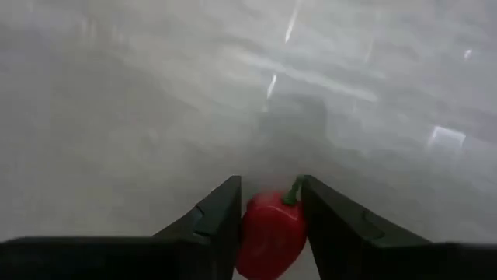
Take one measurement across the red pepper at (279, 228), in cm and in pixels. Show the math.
Actual size ≈ 2.3 cm
Edge pixels: (243, 223), (305, 232)
Apparent size = √((305 - 243)² + (232 - 223)²) = 63 px
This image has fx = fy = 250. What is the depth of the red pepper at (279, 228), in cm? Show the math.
Distance from the camera = focal length × actual size / apparent size = 250 × 2.3 / 63 = 9.1 cm
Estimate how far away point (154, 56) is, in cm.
12.0
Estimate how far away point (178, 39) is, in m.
0.118
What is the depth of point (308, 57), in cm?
11.0
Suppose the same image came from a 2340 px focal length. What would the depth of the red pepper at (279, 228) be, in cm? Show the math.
Distance from the camera = focal length × actual size / apparent size = 2340 × 2.3 / 63 = 85.4 cm
